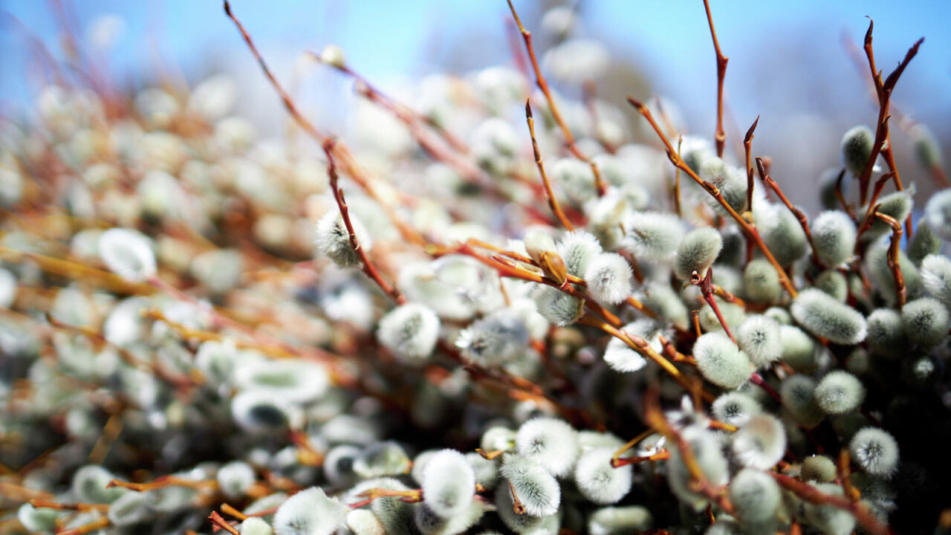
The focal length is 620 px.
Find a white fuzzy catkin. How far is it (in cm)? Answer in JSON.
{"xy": [703, 461], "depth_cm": 18.4}
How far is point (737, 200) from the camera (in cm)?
24.5
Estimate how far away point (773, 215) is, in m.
0.260
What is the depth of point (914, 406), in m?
0.235
